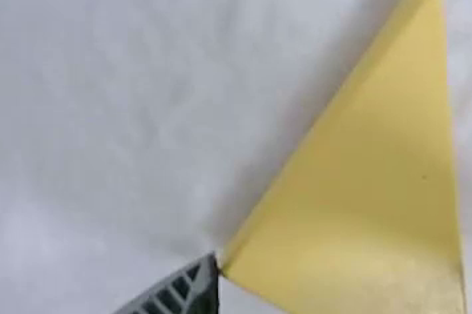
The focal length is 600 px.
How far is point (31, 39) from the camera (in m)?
0.114
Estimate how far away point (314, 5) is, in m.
0.114
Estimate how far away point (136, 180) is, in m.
0.124
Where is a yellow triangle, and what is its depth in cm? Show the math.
Pixel: (349, 244)
Opposite edges: (255, 210), (455, 193)
Size in the image = √((455 − 255)² + (210 − 193)²) = 201 px
Real size ≈ 4.0 cm
Distance = focal length × real size / size in the image = 600 × 4.0 / 201 = 11.9 cm
